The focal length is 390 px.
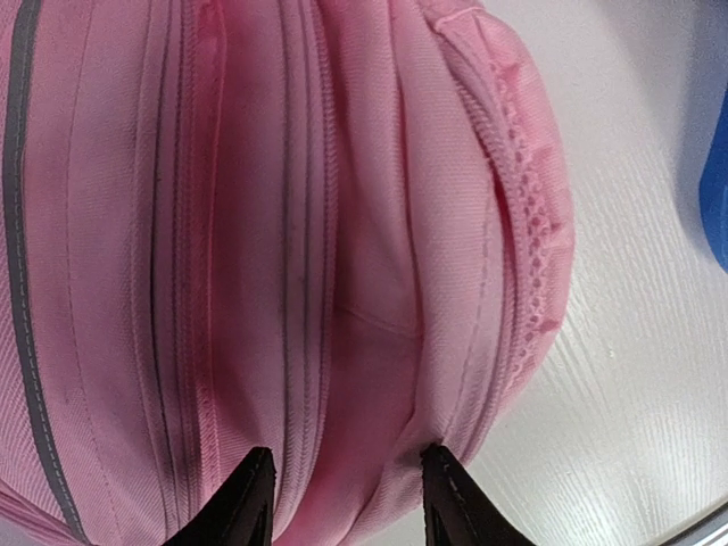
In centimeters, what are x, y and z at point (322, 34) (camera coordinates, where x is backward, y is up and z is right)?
(-8.5, 5.8, -0.8)

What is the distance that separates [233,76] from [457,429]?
109 millimetres

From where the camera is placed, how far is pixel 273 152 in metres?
0.090

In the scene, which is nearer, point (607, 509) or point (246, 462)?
point (246, 462)

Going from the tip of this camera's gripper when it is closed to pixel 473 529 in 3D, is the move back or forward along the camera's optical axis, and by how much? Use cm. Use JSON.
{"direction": "back", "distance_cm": 3.7}

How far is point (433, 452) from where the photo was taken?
0.088 m

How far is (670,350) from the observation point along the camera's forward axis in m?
0.132

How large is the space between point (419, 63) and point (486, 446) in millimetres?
158

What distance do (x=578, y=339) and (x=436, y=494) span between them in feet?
0.316

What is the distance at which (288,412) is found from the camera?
10.0 centimetres

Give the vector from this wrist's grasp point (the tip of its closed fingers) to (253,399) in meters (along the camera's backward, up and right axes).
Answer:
(-0.005, 0.015, -0.028)

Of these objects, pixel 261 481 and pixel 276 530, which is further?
pixel 276 530

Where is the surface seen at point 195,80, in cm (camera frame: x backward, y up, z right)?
(-8.6, 4.8, -4.1)

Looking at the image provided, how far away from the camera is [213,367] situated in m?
0.099

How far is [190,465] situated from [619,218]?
17.1cm

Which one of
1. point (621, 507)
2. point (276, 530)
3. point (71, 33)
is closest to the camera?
point (71, 33)

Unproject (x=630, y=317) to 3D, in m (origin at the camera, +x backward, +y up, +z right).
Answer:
(-0.133, -0.022, 0.116)

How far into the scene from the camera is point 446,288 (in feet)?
0.288

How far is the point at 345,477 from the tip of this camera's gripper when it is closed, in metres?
0.014

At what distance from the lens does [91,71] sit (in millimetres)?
81

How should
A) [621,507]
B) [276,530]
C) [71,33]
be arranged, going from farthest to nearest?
[621,507] → [276,530] → [71,33]

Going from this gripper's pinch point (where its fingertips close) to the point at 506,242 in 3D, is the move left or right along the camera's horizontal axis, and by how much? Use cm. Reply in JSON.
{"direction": "right", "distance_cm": 3.7}

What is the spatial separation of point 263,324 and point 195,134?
52mm

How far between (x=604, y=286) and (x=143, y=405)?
0.546 ft

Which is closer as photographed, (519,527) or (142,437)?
(142,437)

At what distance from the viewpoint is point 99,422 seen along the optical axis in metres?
0.093

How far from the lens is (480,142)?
3.37 inches
